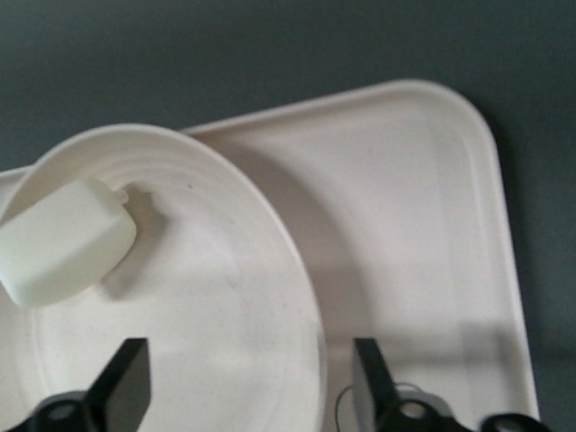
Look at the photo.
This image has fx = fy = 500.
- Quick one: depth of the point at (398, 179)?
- Its depth is about 21.3 centimeters.
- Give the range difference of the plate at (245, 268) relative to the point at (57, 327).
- Around -4.3 centimeters, I think.
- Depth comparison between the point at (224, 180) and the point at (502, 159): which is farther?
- Probably the point at (224, 180).
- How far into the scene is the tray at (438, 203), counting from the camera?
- About 20.8 centimeters.
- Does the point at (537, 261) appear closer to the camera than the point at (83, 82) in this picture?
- yes
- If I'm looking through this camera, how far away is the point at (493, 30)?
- The depth is 20.1 centimeters.
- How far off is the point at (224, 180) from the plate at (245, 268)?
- 4.3 centimeters or so.
